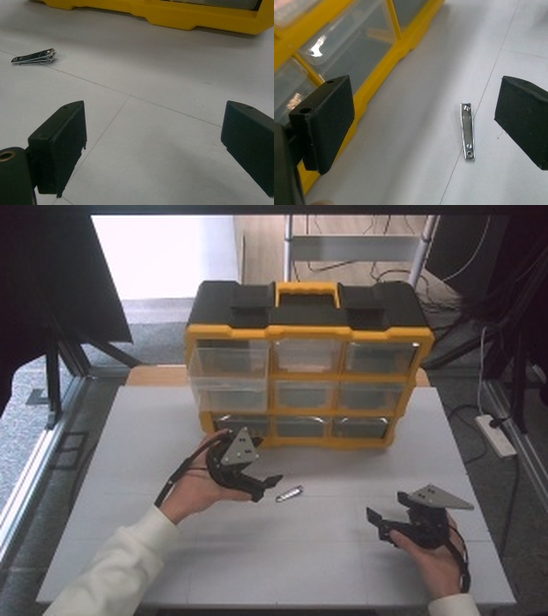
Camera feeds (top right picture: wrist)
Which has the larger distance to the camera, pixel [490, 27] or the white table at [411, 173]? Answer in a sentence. Between pixel [490, 27] and the white table at [411, 173], the one lying at greater depth is pixel [490, 27].
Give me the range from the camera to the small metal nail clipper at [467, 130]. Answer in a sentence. Measured from the camera, the small metal nail clipper at [467, 130] is 18.9 cm away.
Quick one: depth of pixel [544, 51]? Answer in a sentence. Measured from the camera, pixel [544, 51] is 23.4 cm away.
